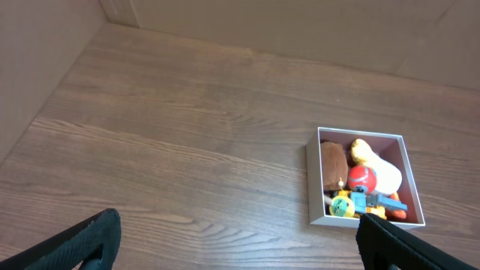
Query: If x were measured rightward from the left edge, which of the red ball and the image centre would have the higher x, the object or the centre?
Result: The object.
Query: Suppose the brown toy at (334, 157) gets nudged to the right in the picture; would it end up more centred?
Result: No.
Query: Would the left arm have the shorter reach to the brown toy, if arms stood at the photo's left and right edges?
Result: No.
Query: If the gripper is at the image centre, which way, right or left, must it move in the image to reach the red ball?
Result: Right.
